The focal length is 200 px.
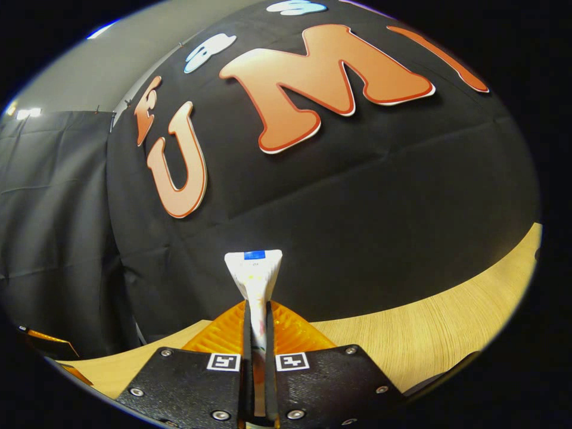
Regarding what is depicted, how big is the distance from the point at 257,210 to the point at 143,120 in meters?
0.67

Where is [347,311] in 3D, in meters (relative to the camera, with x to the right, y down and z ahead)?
(0.117, 0.192, 0.286)

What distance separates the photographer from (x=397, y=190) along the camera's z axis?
0.776 feet

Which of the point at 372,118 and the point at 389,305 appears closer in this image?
the point at 372,118

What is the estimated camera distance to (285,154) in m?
0.29

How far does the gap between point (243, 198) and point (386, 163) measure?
9.90 inches

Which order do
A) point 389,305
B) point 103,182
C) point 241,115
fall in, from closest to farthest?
point 389,305 → point 241,115 → point 103,182

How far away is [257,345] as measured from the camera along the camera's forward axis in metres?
0.08

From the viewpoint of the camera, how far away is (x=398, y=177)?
0.23 m

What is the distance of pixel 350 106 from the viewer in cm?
23.6

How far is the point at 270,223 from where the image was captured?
32.6 centimetres

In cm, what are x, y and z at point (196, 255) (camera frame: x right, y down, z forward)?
(-22.0, 11.7, 42.7)

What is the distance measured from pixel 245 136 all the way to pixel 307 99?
0.14 metres

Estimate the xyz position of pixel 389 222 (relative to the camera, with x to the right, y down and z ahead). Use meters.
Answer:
(0.151, 0.012, 0.247)

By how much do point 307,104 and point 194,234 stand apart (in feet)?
1.30

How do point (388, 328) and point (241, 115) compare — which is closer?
point (388, 328)

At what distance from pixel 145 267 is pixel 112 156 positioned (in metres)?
0.60

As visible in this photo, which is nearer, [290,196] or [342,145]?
[342,145]

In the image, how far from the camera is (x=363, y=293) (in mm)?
272

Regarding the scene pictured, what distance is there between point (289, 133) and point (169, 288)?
24.15 inches

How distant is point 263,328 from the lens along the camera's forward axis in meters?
0.09

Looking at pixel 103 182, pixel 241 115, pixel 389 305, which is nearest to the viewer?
pixel 389 305

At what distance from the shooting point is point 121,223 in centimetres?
52.0
